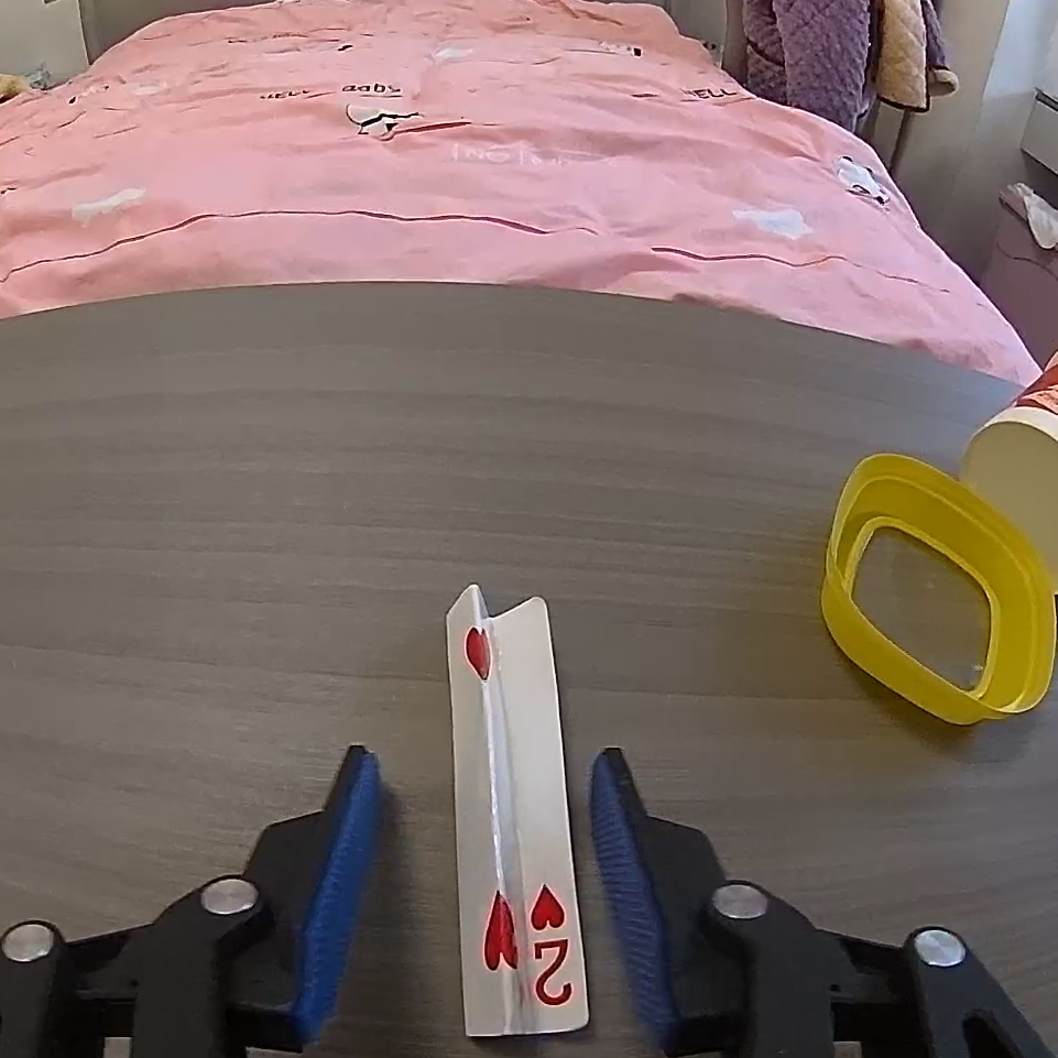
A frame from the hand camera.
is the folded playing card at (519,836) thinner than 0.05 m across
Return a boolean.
true
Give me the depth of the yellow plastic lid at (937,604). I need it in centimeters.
15.6 cm
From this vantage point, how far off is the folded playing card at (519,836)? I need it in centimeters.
11.2 cm
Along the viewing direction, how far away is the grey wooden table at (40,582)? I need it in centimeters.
15.2 cm
